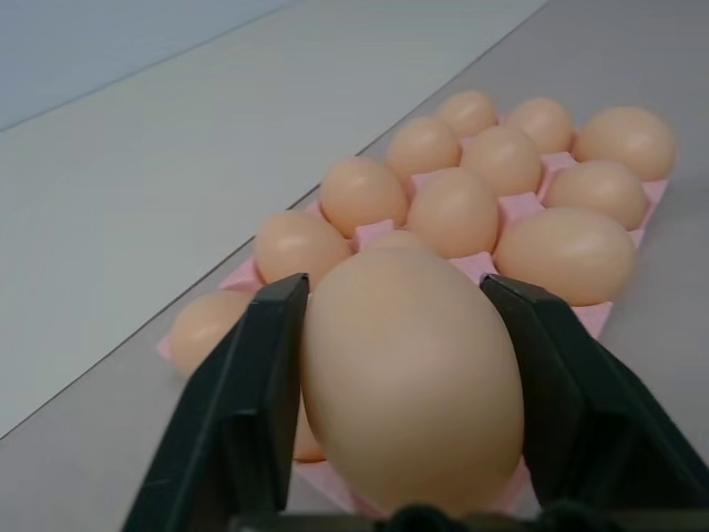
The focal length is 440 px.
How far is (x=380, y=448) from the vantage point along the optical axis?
0.224 ft

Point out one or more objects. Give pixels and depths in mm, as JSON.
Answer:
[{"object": "filled carton", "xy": [653, 193], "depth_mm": 191}]

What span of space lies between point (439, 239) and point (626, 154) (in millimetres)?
101

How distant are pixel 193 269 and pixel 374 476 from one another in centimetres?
19.6

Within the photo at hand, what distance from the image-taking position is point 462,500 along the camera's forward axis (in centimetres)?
6.8

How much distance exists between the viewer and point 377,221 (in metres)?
0.199

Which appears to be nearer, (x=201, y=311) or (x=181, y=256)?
(x=201, y=311)

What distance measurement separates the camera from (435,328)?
2.82 inches

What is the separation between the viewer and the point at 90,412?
0.187 metres

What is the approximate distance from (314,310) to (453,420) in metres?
0.033

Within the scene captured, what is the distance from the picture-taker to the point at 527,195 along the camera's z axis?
0.624 ft

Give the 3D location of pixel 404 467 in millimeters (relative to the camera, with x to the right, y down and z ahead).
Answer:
(8, 31, 68)

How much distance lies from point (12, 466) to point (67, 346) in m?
0.057

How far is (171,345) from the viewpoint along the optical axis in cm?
15.6

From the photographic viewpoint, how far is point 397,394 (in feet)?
0.221

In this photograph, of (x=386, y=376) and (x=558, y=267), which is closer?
(x=386, y=376)

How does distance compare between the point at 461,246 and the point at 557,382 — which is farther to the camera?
the point at 461,246

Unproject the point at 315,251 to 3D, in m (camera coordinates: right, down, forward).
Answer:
(-0.016, -0.007, 0.177)
